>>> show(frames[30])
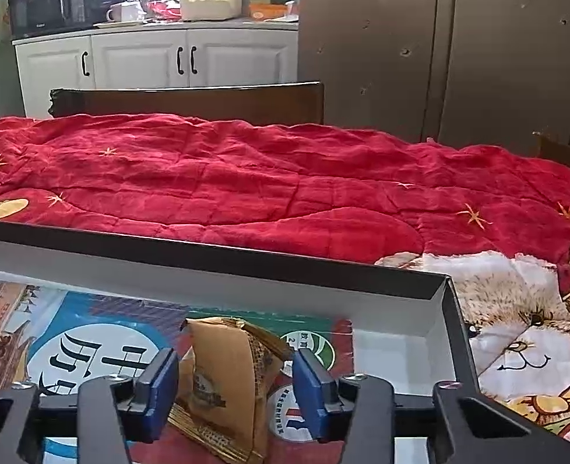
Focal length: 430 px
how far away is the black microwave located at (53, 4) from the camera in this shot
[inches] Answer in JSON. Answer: {"answer_in": 61.1}
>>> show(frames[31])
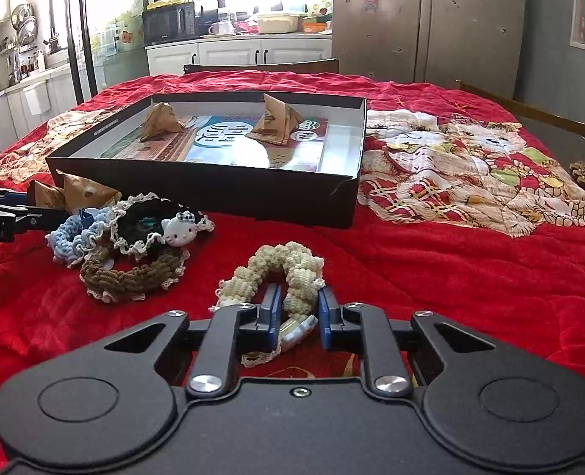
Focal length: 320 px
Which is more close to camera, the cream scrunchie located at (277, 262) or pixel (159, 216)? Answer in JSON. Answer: {"answer": "cream scrunchie located at (277, 262)"}
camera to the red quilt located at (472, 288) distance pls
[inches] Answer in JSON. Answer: {"answer_in": 6.8}
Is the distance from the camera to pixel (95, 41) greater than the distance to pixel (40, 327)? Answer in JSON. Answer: {"answer": true}
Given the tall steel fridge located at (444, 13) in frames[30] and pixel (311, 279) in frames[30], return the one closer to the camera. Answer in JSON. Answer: {"answer": "pixel (311, 279) in frames[30]"}
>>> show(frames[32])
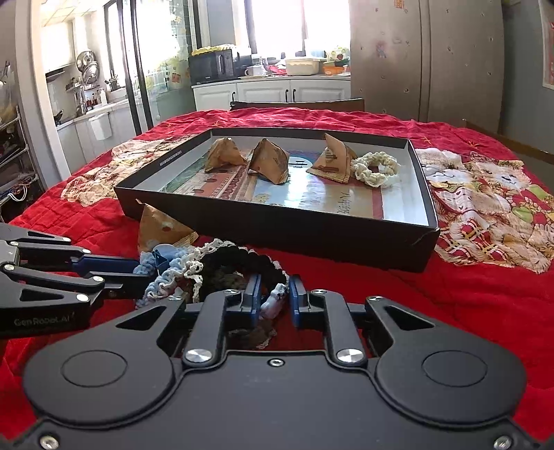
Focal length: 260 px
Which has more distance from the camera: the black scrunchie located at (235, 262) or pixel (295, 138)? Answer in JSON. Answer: {"answer": "pixel (295, 138)"}
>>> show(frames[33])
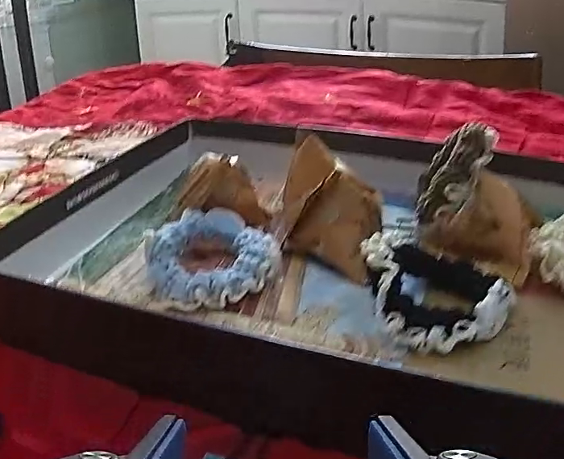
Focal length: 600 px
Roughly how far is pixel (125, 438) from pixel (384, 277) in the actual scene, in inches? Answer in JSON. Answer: {"answer_in": 4.7}
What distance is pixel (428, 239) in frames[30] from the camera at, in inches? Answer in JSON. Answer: {"answer_in": 12.1}
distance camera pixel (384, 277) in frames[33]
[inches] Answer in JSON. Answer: {"answer_in": 9.4}
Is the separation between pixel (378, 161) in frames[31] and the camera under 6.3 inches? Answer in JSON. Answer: {"answer": false}
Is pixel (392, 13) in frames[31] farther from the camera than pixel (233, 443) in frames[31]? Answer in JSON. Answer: {"answer": true}
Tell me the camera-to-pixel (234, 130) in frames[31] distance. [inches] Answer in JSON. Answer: {"answer_in": 14.4}
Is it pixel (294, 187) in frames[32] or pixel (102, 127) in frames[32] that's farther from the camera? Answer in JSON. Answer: {"answer": "pixel (102, 127) in frames[32]"}
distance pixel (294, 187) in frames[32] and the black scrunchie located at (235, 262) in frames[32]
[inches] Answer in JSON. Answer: {"answer_in": 6.0}
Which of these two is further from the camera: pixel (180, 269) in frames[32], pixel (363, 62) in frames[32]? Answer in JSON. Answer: {"answer": "pixel (363, 62) in frames[32]"}
